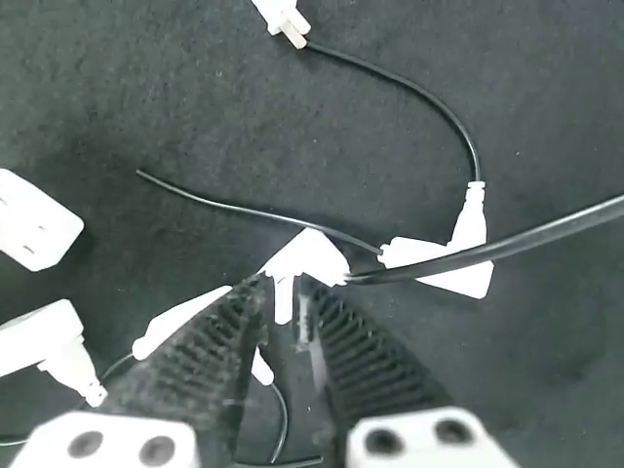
estimated 3D distance, the white two-prong plug at <307, 257> to the surface at <128, 85> ... 12 centimetres
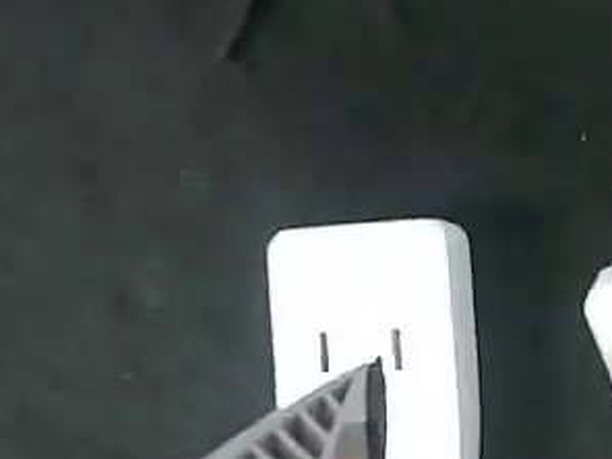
estimated 3D distance, the surface at <555, 69> to the surface at <300, 300> ... 6 centimetres
